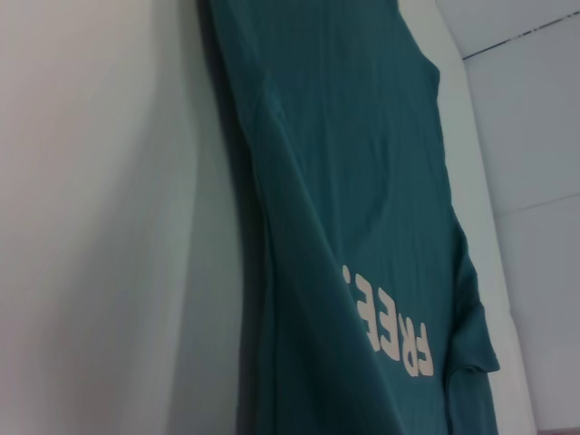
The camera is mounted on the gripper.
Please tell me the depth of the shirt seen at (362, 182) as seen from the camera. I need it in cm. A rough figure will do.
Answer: About 46 centimetres
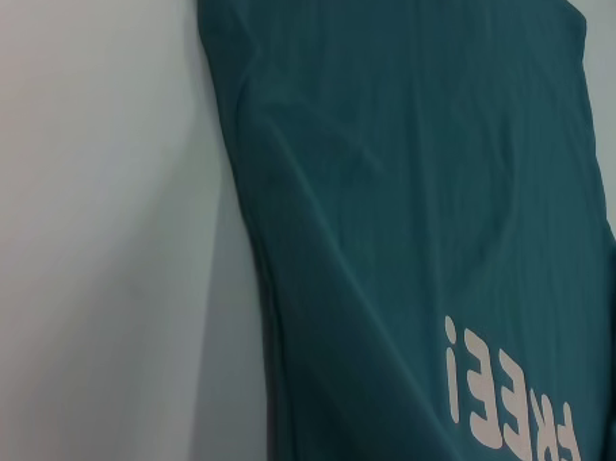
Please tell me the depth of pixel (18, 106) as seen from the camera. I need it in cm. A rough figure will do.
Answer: About 21 centimetres
